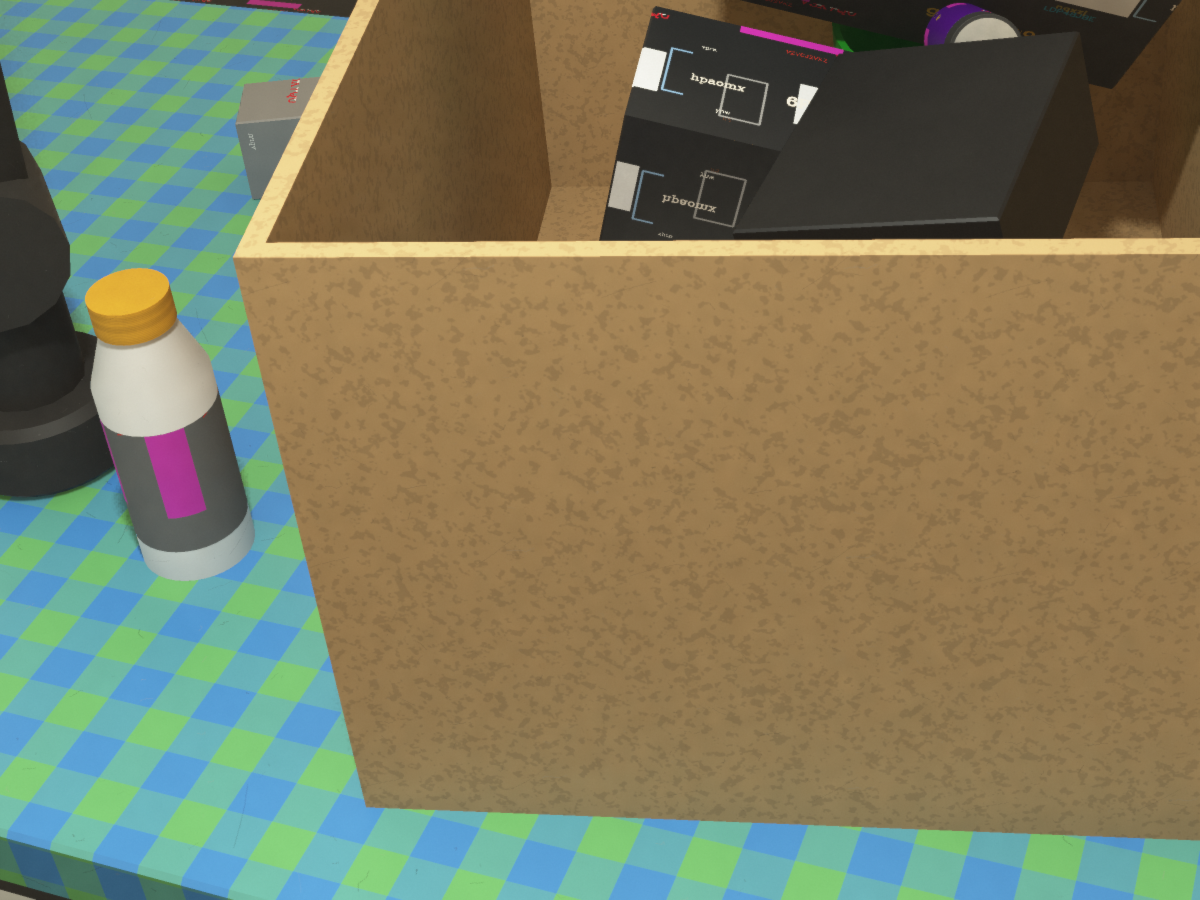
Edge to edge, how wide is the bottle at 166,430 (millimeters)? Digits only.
43

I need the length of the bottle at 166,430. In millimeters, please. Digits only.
126

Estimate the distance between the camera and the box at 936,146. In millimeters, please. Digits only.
574

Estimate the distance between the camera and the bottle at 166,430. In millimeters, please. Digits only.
700

